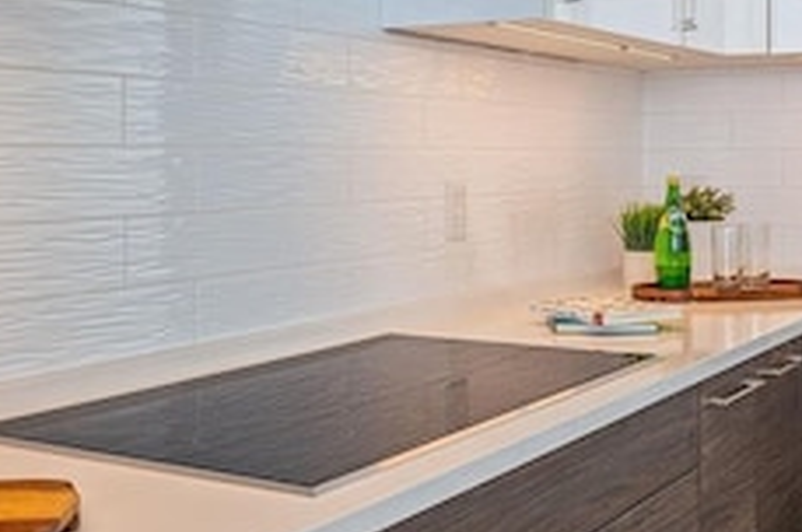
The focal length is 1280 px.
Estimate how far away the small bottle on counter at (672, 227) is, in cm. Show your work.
Endpoints: (673, 175), (672, 291)
Physical size: about 25.2 cm
Size in the image = sqrt((673 - 672)^2 + (291 - 175)^2) = 116 px
Depth = focal length * physical size / size in the image = 1280 * 25.2 / 116 = 278.1 cm
